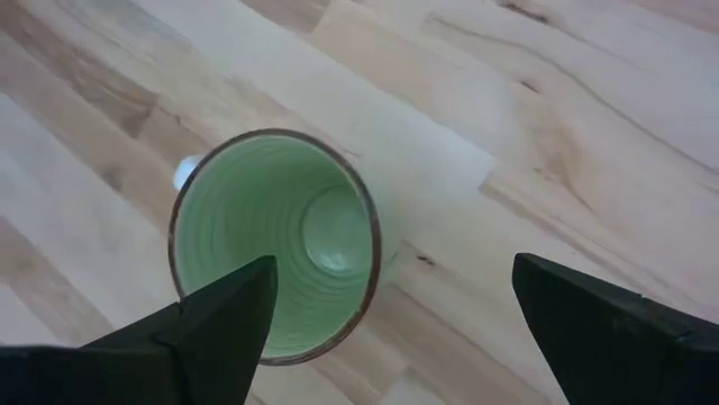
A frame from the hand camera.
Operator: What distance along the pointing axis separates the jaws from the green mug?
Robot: 9.1 centimetres
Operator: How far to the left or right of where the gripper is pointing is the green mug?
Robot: left: 5.9 centimetres
